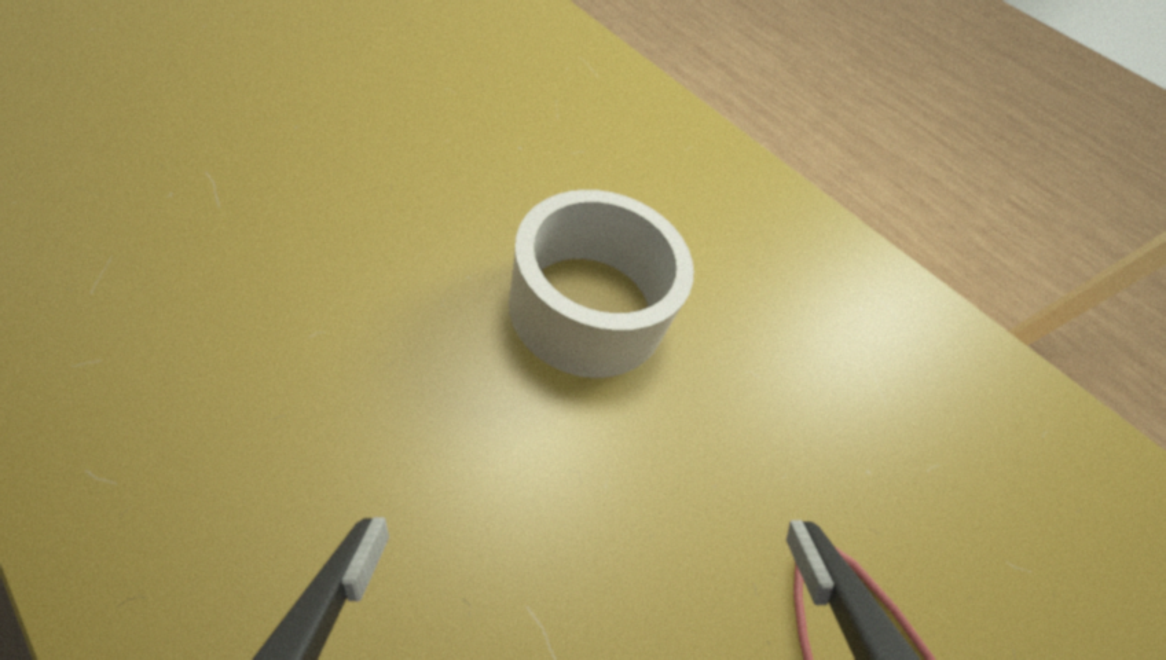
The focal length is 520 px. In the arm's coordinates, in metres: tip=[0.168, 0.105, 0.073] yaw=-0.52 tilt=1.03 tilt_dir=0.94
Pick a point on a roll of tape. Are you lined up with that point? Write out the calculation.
Roll of tape: at (615, 245)
Where the gripper would land, going straight down: (521, 604)
Gap right in the picture ~ 0.040 m
Gap up in the picture ~ 0.194 m
Picture right, in the arm's axes = (cos(yaw), sin(yaw)) = (cos(-0.52), sin(-0.52)) = (0.868, -0.497)
Picture up, in the arm's axes = (-sin(yaw), cos(yaw)) = (0.497, 0.868)
Move = gap right * picture right + gap up * picture up = 0.040 * (0.868, -0.497) + 0.194 * (0.497, 0.868) = (0.131, 0.149) m
Goal = tip + move = (0.168, 0.105) + (0.131, 0.149) = (0.299, 0.254) m
Distance to move = sqrt(0.131**2 + 0.149**2) = 0.198 m
Lined up (within 0.02 m)? 0.198 >= 0.02, so no
